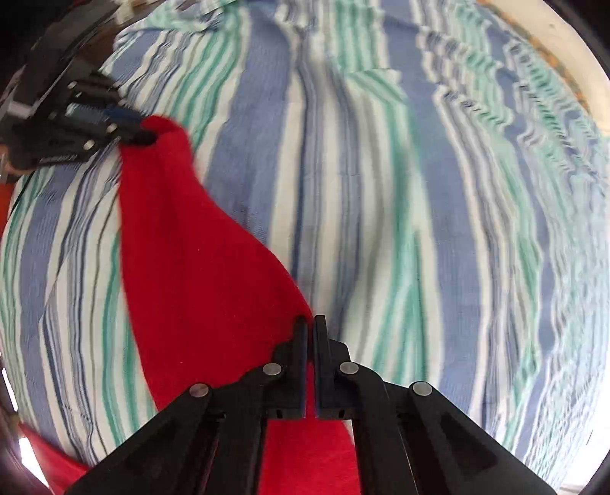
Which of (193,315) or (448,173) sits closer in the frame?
(193,315)

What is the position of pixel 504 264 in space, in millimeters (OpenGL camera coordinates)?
(207, -3, -181)

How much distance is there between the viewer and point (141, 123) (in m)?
0.15

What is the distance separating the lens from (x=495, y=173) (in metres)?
0.20

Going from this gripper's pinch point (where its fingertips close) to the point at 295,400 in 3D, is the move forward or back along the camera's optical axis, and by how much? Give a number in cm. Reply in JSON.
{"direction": "back", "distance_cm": 6.2}

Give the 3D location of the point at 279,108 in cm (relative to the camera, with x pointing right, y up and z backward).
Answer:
(-2.3, 12.9, -16.6)

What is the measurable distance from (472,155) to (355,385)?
0.27m

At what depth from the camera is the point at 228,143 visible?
0.525 feet

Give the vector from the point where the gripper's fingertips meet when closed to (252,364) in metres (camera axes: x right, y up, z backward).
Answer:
(-0.035, -0.026, -0.003)

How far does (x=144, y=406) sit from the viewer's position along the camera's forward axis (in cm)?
11.9

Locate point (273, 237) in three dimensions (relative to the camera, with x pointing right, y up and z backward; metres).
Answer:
(-0.022, 0.015, -0.148)

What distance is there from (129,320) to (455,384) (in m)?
0.26

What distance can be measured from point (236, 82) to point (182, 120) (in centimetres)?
6.3

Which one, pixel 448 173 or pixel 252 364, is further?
pixel 448 173

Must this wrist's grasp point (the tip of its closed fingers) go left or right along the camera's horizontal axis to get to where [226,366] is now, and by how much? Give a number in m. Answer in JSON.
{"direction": "left", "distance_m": 0.052}

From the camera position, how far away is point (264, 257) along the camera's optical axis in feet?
0.47

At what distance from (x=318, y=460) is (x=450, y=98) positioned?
0.38 m

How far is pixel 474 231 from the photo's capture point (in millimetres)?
179

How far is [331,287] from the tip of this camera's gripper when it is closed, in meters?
0.03

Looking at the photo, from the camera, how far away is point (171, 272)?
0.14m

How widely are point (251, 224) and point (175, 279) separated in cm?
6.4

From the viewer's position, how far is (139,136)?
0.471 ft

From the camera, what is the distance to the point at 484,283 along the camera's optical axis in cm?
17.2

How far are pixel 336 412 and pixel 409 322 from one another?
0.366 feet
